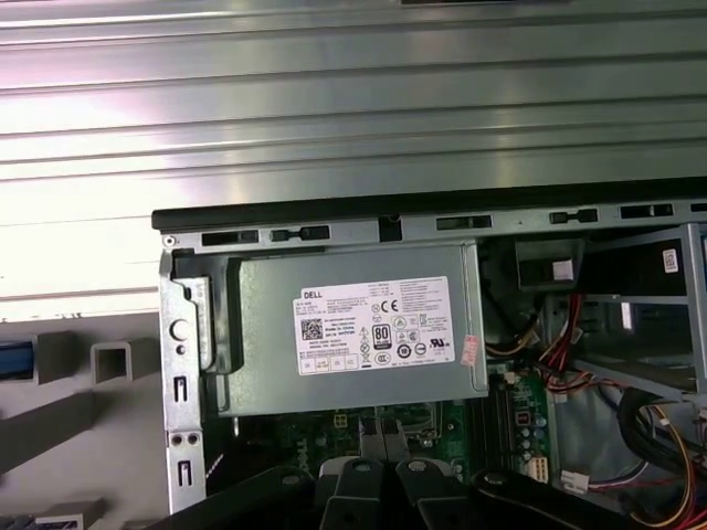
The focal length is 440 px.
When the point at x=44, y=204 and the grey power supply @ x=354, y=326 are compared by distance to the camera, the closer is the grey power supply @ x=354, y=326.
Checking the point at x=221, y=327 against the point at x=660, y=374, the one with less depth is the point at x=221, y=327.
Along the camera's viewing axis, the point at x=115, y=489 is 35.6 cm out.
Looking through the camera, the point at x=689, y=133 is about 39.2 cm away.
The point at x=634, y=475 is at a depth of 35.4 cm.
The point at x=49, y=438 lies at roughly 30.4 cm from the camera.
